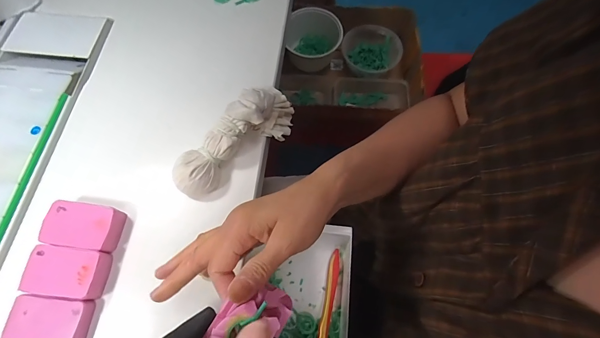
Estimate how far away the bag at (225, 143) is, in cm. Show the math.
Opposite edges: (182, 192), (285, 95)
Real size ≈ 16.4 cm
Apparent size = sqrt((285 - 182)^2 + (192 - 95)^2) = 141 px
Focal length ≈ 310 px
Distance from the camera = focal length * real size / apparent size = 310 * 16.4 / 141 = 36.1 cm
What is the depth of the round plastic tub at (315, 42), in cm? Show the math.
Opposite edges: (314, 6), (314, 72)
Real size ≈ 14.9 cm
Apparent size = 72 - 6 = 66 px
Distance from the camera = focal length * real size / apparent size = 310 * 14.9 / 66 = 70.0 cm
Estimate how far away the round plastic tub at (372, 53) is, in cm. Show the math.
Opposite edges: (341, 50), (403, 50)
Real size ≈ 14.2 cm
Apparent size = 403 - 341 = 62 px
Distance from the camera = focal length * real size / apparent size = 310 * 14.2 / 62 = 71.0 cm
